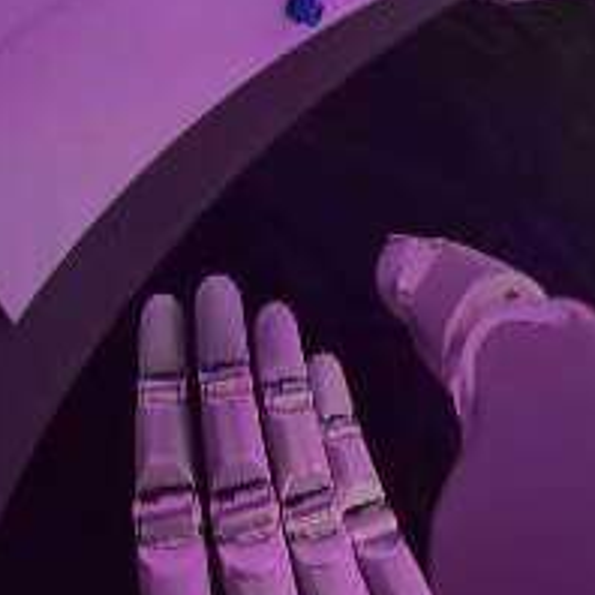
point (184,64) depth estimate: 22.7 centimeters.
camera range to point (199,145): 30.6 centimeters.
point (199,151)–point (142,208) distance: 5.5 centimeters.
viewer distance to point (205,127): 30.1 centimeters.
